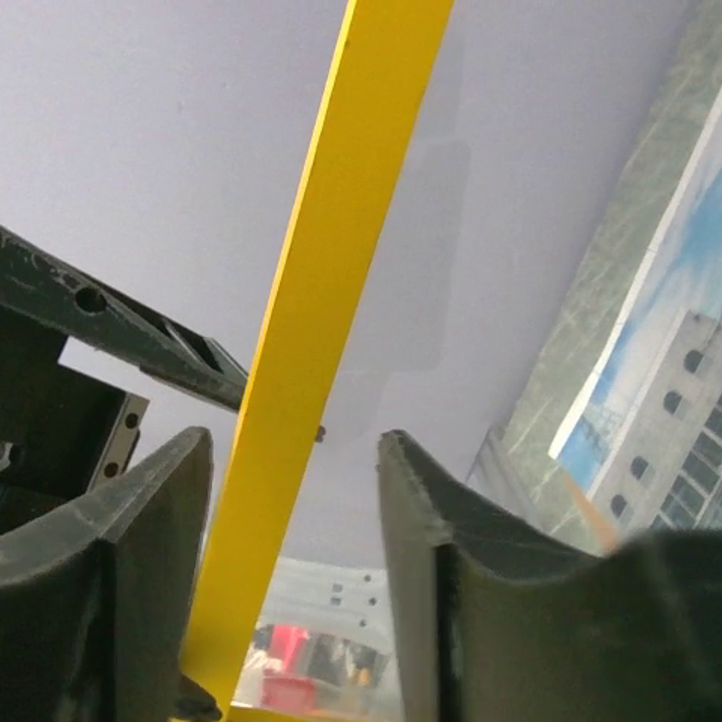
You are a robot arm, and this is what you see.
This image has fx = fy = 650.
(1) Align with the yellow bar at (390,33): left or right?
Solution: The yellow bar at (390,33)? right.
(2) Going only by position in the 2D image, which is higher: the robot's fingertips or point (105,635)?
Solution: In the 2D image, the robot's fingertips appear higher than point (105,635).
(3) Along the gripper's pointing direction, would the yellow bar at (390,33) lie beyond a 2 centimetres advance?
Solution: Yes
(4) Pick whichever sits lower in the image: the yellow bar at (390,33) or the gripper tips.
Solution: In the image, the gripper tips appear lower than the yellow bar at (390,33).
